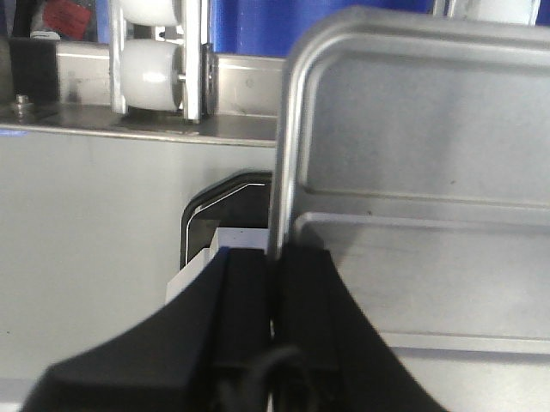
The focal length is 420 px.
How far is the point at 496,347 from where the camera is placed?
14.1 centimetres

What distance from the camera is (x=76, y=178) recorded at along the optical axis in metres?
0.92

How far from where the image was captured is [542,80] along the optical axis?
0.11 meters

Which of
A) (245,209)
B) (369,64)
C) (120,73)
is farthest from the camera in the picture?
(245,209)

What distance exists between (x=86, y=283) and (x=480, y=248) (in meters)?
0.98

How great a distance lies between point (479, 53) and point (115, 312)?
3.282ft

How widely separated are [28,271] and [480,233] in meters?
1.04

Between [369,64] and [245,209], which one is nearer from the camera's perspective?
[369,64]

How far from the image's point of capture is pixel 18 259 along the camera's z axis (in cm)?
96.5

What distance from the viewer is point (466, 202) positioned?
122 mm

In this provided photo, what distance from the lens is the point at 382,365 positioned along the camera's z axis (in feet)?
0.23

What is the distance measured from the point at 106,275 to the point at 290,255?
0.96 metres

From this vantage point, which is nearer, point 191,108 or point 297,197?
point 297,197

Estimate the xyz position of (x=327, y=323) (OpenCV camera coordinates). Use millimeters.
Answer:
(12, 26, 82)

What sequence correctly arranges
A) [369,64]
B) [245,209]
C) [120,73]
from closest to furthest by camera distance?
[369,64], [120,73], [245,209]

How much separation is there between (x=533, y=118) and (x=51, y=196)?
0.98 meters

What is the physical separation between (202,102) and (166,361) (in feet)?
0.55

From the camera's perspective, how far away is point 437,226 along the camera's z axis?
0.12 meters

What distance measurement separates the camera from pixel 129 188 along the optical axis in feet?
3.12

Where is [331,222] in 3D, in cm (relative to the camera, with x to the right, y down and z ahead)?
(1.8, 1.0, 11.4)

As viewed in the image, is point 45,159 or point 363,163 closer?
point 363,163

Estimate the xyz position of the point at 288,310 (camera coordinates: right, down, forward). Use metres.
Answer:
(0.005, 0.025, 0.085)

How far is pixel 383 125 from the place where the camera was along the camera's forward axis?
4.56 inches
